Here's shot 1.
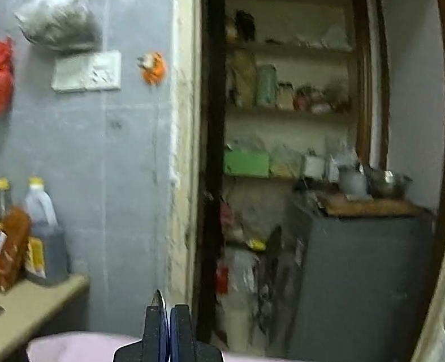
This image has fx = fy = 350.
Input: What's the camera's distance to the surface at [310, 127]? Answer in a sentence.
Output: The distance from the camera to the surface at [310, 127] is 6.7 feet.
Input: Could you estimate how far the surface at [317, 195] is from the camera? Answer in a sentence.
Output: Looking through the camera, the surface at [317, 195] is about 4.5 feet away.
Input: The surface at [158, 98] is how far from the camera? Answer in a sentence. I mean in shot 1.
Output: Along the camera's viewing axis, the surface at [158, 98] is 2.4 feet out.
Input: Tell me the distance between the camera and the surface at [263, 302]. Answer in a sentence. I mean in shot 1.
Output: From the lens, the surface at [263, 302] is about 5.8 feet away.
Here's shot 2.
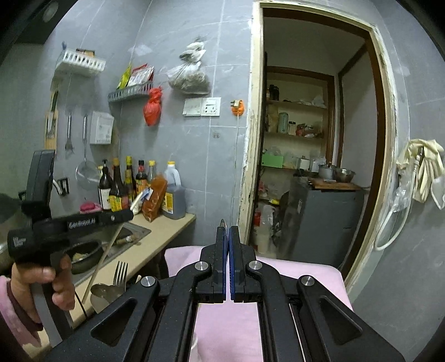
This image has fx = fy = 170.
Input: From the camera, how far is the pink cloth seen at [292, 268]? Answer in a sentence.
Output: The z-distance from the camera to the pink cloth seen at [292, 268] is 1.5 feet.
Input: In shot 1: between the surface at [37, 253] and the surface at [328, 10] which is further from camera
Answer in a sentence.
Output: When the surface at [37, 253] and the surface at [328, 10] are compared by camera distance, the farther is the surface at [328, 10].
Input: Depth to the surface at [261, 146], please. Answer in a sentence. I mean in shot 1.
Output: The distance between the lens and the surface at [261, 146] is 6.8 feet.
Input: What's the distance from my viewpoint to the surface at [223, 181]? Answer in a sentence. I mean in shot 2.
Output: The z-distance from the camera to the surface at [223, 181] is 2.5 feet.
